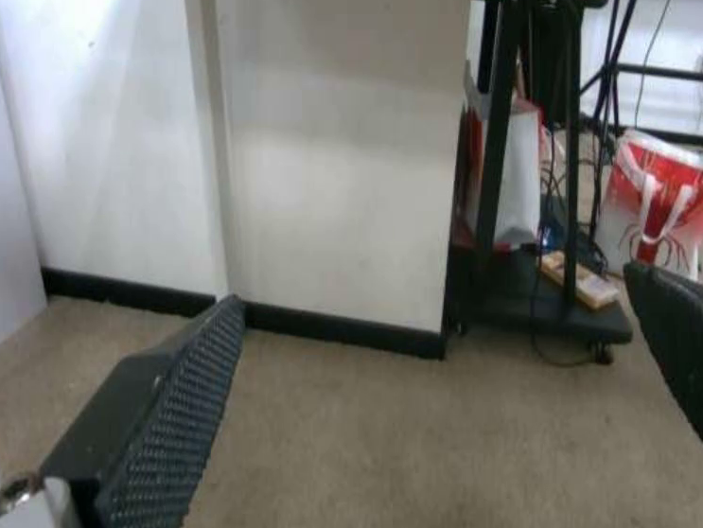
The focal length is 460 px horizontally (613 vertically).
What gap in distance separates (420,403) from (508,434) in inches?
6.47

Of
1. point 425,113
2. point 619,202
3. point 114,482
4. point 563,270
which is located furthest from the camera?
point 619,202

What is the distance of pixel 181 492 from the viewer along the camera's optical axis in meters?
0.088

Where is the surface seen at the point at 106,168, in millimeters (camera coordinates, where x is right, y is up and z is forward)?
(-491, 144, 969)

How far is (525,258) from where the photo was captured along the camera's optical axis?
1.136 m

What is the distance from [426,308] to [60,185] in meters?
0.783

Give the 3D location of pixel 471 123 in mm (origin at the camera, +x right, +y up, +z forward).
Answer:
(280, 243, 1042)

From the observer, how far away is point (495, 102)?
886mm

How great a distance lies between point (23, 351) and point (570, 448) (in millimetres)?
1043

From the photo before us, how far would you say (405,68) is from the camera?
788mm

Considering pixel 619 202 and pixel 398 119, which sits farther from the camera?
pixel 619 202

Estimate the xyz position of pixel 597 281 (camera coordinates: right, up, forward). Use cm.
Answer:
(57.9, -3.2, 103.1)

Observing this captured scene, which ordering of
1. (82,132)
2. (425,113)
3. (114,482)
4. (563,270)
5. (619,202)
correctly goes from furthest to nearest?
(619,202), (563,270), (82,132), (425,113), (114,482)

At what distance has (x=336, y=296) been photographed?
965 mm

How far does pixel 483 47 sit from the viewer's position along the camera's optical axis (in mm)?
1116

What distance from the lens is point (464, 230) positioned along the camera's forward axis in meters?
1.169

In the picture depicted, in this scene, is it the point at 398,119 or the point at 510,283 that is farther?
the point at 510,283

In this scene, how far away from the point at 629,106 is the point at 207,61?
2.602 meters

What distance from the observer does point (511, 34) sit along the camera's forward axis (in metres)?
0.837

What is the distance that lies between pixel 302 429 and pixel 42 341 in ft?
1.862

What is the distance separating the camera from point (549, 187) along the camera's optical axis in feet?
4.576

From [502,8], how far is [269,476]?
73.8 cm

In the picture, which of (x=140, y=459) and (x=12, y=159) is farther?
(x=12, y=159)
